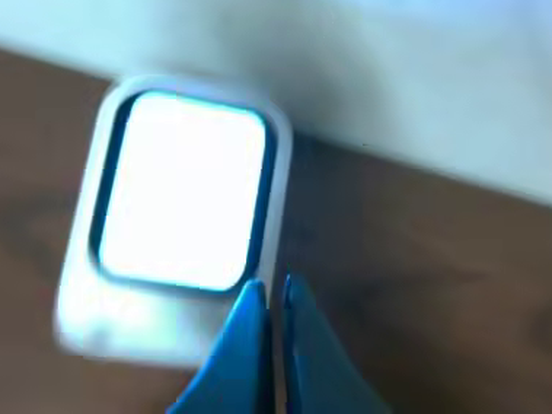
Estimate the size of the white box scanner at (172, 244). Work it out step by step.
Actual size ≈ 12.4 cm
Endpoints: (151, 363), (201, 82)
Size in the image = √((201 − 151)² + (363 − 82)²) = 285 px
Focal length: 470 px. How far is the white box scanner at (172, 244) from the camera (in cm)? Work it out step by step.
Depth = focal length × actual size ÷ size in the image = 470 × 12.4 ÷ 285 = 20.4 cm
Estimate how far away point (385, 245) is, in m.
0.30
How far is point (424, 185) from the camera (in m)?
0.33
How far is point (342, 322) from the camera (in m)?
0.28
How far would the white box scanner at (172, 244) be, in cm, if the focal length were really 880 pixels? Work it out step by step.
Depth = focal length × actual size ÷ size in the image = 880 × 12.4 ÷ 285 = 38.3 cm
